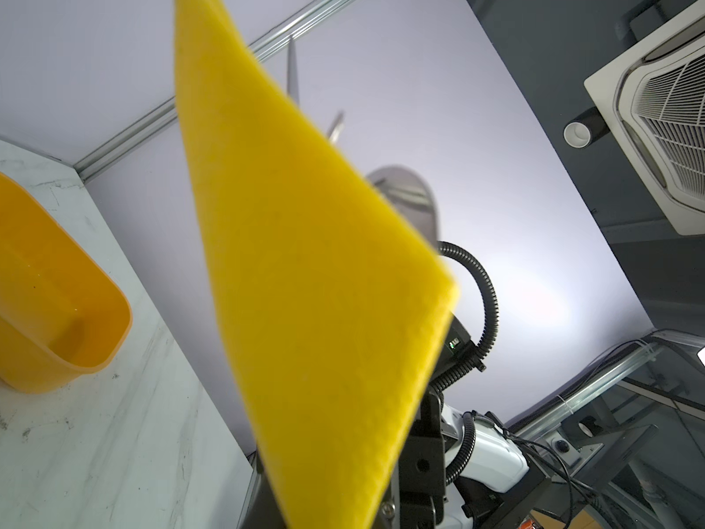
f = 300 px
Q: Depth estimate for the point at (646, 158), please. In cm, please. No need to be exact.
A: It's roughly 178 centimeters from the lens.
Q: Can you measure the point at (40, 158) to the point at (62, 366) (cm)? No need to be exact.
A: The distance is about 45 centimeters.
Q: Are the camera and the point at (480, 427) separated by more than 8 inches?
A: Yes
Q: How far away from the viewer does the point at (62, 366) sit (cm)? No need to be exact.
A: Around 27 centimeters.
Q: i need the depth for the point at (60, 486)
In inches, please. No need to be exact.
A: It's about 10 inches away.
